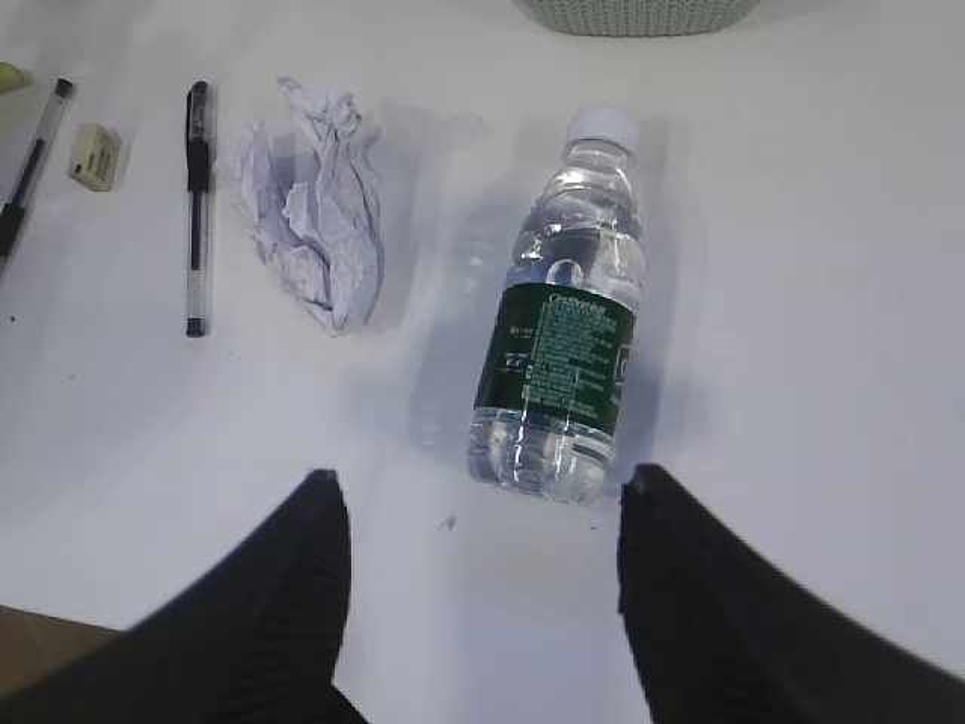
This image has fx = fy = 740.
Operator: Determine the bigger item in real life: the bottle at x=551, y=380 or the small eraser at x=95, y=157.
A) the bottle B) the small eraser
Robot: A) the bottle
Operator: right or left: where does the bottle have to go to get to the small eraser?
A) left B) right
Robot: A) left
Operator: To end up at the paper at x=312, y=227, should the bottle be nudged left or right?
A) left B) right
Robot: A) left
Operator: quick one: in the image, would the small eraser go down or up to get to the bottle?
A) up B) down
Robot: B) down
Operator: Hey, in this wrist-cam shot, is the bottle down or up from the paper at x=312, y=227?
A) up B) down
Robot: B) down
